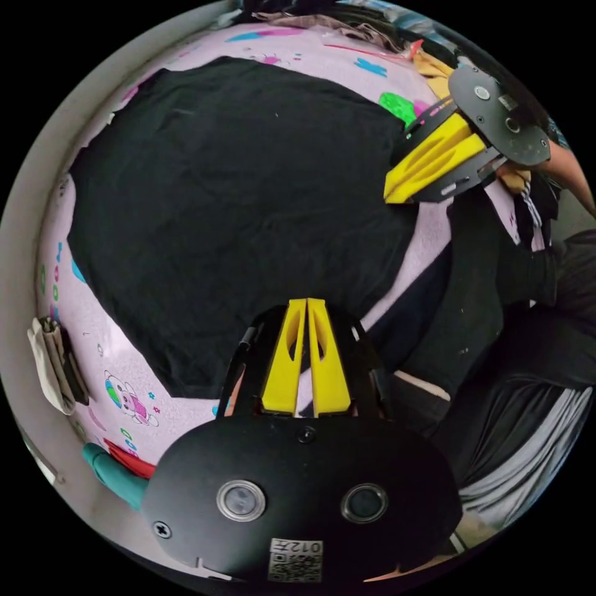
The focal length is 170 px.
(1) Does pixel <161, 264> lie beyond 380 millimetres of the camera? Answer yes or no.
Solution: No
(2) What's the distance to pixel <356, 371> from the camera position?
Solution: About 7.4 centimetres
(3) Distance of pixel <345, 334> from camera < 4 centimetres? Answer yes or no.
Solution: No
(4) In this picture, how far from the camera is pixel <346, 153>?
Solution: About 16.3 centimetres
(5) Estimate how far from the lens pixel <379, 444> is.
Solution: About 4.2 centimetres
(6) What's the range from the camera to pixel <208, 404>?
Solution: About 20.6 centimetres
